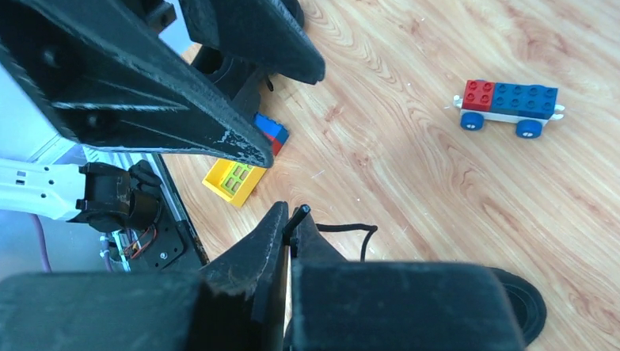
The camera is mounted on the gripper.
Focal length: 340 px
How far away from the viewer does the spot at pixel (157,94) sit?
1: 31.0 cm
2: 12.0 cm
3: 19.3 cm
2
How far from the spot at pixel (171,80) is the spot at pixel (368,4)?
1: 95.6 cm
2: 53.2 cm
2
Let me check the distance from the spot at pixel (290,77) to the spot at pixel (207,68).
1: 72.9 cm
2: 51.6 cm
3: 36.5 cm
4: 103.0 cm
3
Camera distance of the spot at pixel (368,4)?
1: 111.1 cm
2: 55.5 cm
2
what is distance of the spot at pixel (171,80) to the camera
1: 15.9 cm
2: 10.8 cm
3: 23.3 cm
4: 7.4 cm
2
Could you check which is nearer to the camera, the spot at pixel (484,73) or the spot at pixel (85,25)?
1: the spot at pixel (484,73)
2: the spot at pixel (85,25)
2
